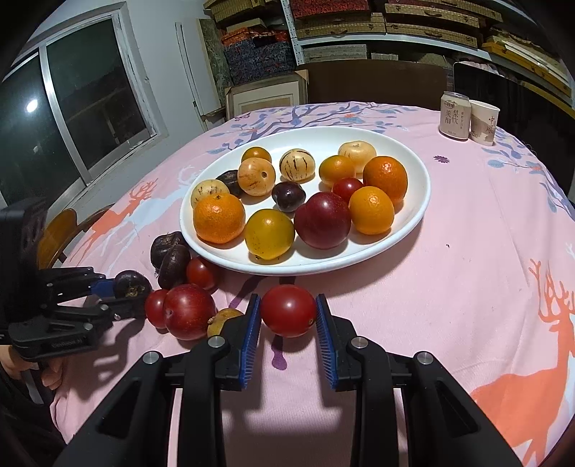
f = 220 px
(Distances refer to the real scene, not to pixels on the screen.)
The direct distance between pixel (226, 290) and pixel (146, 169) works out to 134 cm.
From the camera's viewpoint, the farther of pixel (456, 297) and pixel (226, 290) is pixel (226, 290).
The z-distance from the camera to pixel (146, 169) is 110 cm.
